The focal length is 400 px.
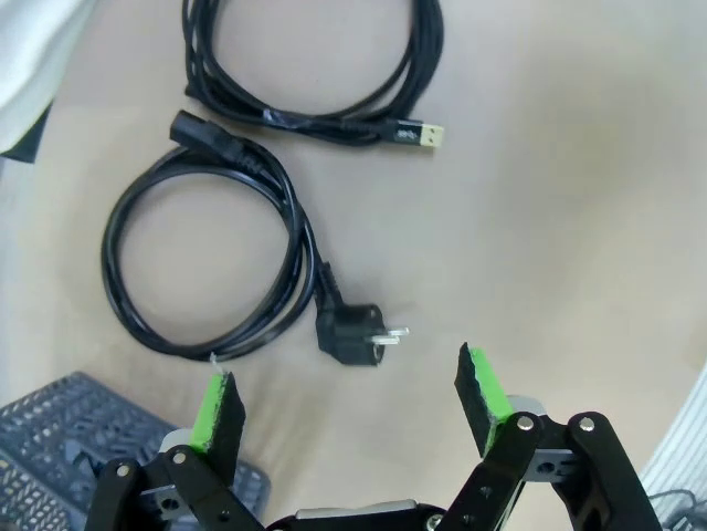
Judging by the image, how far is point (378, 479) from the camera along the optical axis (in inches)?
10.89

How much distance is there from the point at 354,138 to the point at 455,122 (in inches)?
2.56

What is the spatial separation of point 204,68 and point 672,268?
0.357 metres

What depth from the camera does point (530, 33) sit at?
21.8cm

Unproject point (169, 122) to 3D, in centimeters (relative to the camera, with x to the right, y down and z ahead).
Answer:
(-12.7, -10.2, 24.2)

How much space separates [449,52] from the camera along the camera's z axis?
0.225m

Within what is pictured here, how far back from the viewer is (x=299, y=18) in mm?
226

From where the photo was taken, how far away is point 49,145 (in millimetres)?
249

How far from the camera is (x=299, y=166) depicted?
242mm

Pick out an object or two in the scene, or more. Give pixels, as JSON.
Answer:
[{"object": "power cord", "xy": [211, 260]}]

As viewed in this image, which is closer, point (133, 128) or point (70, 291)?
point (133, 128)

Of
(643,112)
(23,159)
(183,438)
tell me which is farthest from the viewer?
(23,159)

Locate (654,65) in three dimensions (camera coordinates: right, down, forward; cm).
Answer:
(22.6, -15.5, 21.2)

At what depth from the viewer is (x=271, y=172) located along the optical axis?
0.756 feet

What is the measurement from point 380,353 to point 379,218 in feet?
0.270

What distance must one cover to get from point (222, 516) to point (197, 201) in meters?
0.217

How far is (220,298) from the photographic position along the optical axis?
0.260m

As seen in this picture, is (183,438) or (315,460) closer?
(183,438)
